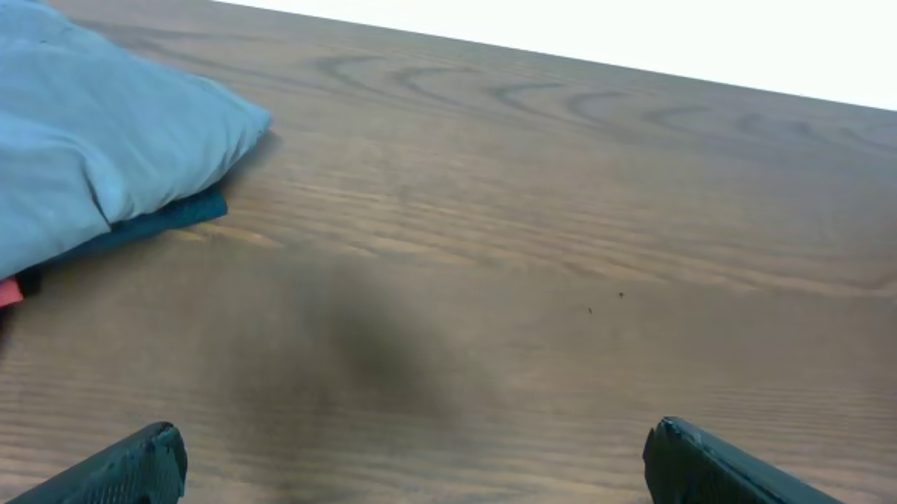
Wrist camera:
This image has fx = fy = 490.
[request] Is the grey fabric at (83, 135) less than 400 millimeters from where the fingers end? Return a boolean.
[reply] True
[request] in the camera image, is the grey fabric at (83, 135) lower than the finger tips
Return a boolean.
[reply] False
